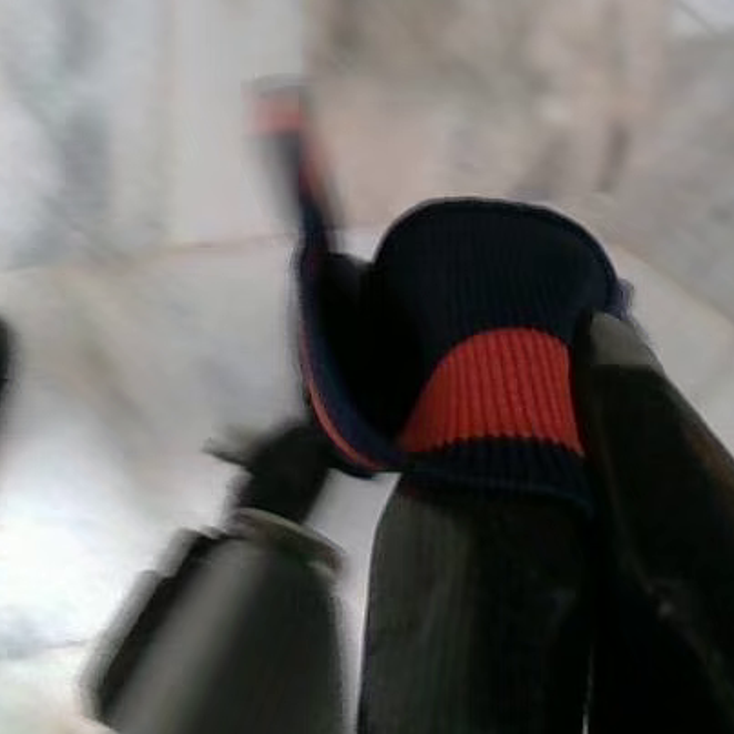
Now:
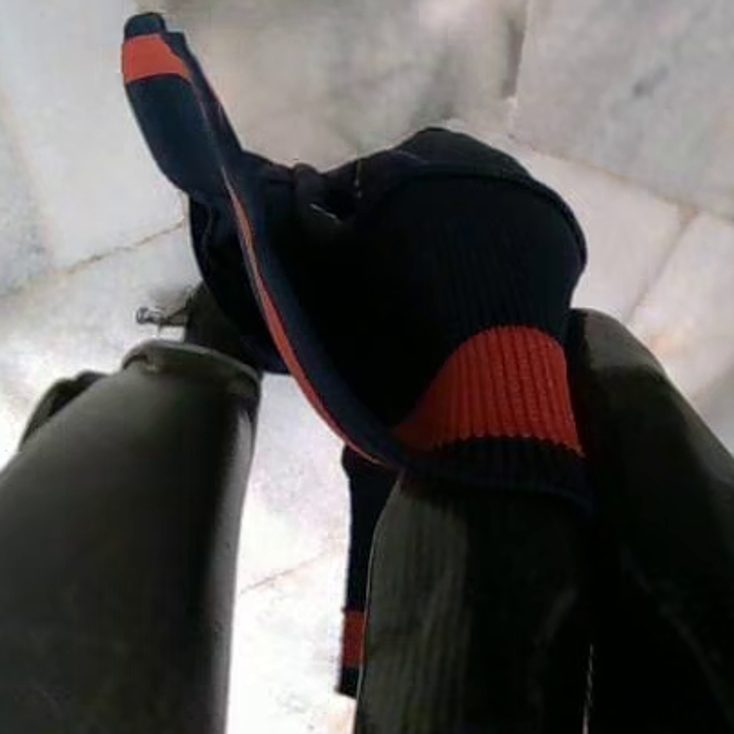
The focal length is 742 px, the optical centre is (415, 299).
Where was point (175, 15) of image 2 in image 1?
[333, 57]
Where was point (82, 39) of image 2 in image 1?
[251, 58]
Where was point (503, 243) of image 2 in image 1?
on the gripper
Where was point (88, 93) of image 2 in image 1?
[242, 103]
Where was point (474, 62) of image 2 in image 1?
[580, 156]
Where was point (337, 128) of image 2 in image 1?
[449, 184]
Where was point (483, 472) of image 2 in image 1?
on the gripper
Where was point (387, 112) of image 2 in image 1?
[495, 180]
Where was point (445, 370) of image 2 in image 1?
on the gripper
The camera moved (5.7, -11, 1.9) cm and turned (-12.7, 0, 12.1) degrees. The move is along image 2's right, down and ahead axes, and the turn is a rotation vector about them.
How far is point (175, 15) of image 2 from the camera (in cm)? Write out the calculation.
Match in image 1: (333, 57)
Lens distortion: small
Corrected for the turn = (333, 57) rotated by (12.7, 0, -12.1) degrees = (252, -115)
Disparity in y = -115 - 15 = -130 px
Pixels from centre = -115 - 299 = -414 px
Depth = (focal length · move down - pixels from centre · move ahead) / disparity = (742 · (-11) - (-414) · 1.9) / (-130) = (-8162 - (-786.6)) / (-130) = -7375.4 / (-130) = 56.7 cm
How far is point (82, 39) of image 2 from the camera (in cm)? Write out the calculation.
Match in image 1: (251, 58)
Lens distortion: small
Corrected for the turn = (251, 58) rotated by (12.7, 0, -12.1) degrees = (165, -94)
Disparity in y = -94 - 39 = -133 px
Pixels from centre = -94 - 299 = -393 px
Depth = (focal length · move down - pixels from centre · move ahead) / disparity = (742 · (-11) - (-393) · 1.9) / (-133) = (-8162 - (-746.7)) / (-133) = -7415.3 / (-133) = 55.8 cm
